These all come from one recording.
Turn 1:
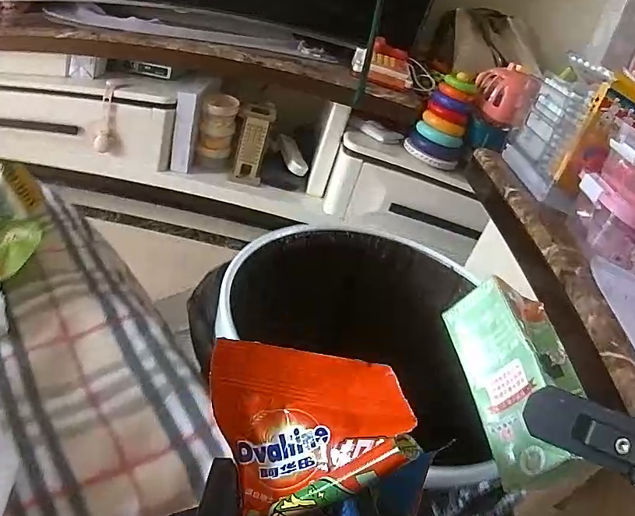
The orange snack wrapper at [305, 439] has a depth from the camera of 4.1 inches.
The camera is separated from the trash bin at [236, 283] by 10.3 inches.
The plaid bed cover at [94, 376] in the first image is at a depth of 8.0 inches.
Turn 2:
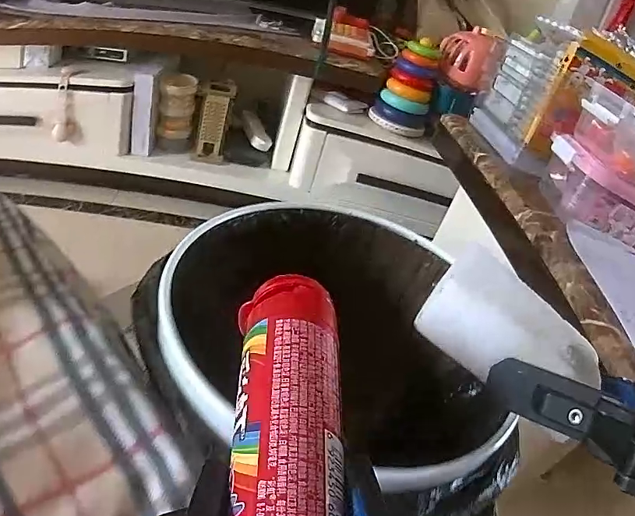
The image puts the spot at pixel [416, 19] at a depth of 47.5 inches.
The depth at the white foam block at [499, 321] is 6.3 inches.
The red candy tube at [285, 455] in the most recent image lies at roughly 3.8 inches from the camera.
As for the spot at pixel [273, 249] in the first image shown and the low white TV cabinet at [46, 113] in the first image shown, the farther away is the low white TV cabinet at [46, 113] in the first image shown.
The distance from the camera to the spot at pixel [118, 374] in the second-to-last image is 8.2 inches.
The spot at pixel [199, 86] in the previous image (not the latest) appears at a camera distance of 44.9 inches.
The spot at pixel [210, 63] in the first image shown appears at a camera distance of 41.0 inches.
